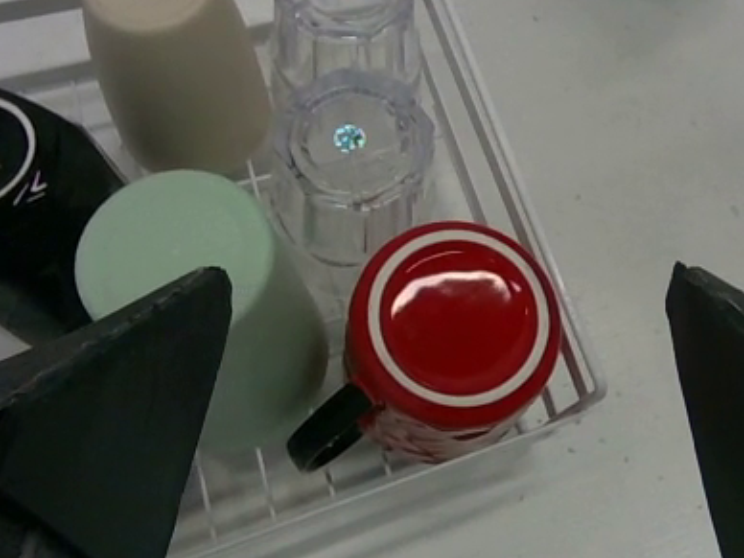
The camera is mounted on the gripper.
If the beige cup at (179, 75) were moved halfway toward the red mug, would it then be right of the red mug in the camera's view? No.
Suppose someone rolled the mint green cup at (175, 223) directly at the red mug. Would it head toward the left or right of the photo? Right.
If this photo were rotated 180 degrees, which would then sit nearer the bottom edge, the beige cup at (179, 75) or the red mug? The beige cup.
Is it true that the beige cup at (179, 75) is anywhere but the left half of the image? No.
